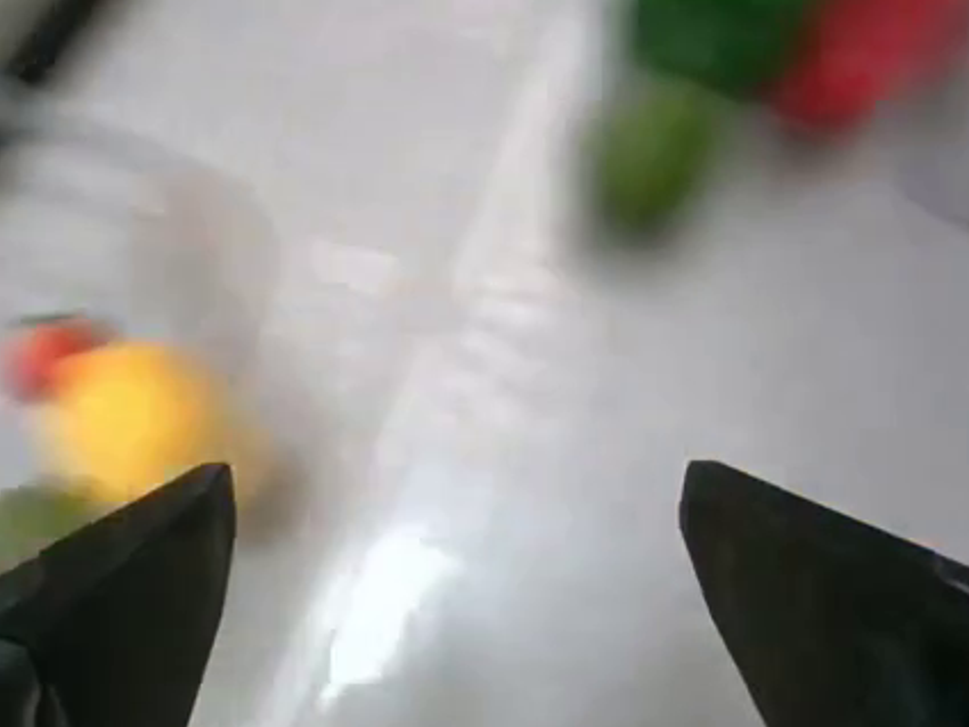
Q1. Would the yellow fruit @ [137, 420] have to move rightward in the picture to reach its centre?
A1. yes

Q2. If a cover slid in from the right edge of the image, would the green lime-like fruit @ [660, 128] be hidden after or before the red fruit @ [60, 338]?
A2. before

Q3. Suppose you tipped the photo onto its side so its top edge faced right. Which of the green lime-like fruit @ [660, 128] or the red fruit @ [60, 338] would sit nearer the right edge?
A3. the green lime-like fruit

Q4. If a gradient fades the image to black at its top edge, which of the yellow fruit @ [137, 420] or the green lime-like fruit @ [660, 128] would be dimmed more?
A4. the green lime-like fruit

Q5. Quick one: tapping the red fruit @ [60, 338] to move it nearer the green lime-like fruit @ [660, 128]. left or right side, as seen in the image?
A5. left

